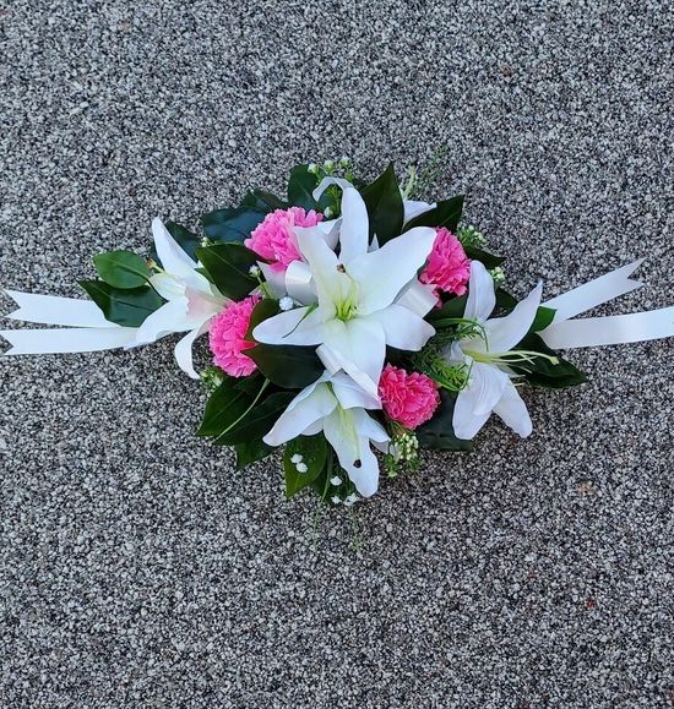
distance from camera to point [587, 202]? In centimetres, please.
around 117.7 cm
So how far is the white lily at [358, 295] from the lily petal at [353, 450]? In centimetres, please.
around 14.3 cm
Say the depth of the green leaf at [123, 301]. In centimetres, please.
around 108.2 cm
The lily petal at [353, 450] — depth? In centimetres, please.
around 100.8 cm
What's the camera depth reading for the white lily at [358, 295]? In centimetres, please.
around 95.6 cm
